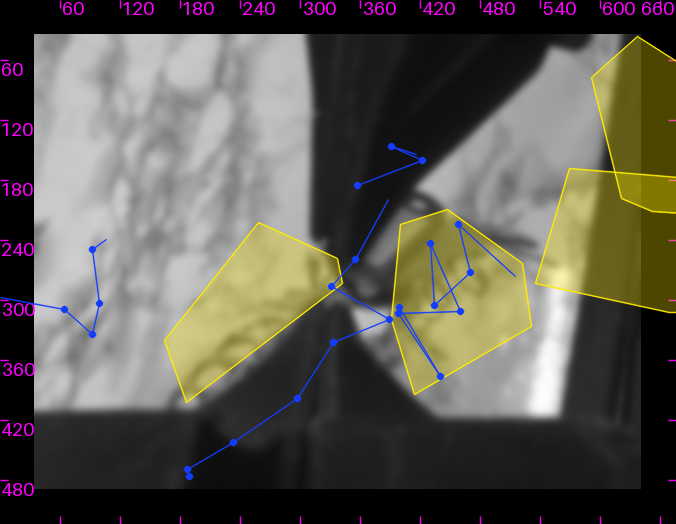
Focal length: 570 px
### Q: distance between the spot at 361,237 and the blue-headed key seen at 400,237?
approximately 2.0 cm

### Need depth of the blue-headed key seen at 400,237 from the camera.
approximately 16.0 cm

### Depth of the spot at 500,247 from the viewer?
approximately 37.0 cm

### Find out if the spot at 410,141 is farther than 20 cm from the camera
no

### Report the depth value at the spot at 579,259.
approximately 37.7 cm

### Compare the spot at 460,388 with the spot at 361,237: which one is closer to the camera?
the spot at 361,237

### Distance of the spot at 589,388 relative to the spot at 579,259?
approximately 8.7 cm

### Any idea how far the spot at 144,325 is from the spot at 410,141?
approximately 29.1 cm

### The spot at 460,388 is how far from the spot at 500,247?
approximately 9.6 cm

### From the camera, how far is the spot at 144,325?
approximately 37.9 cm

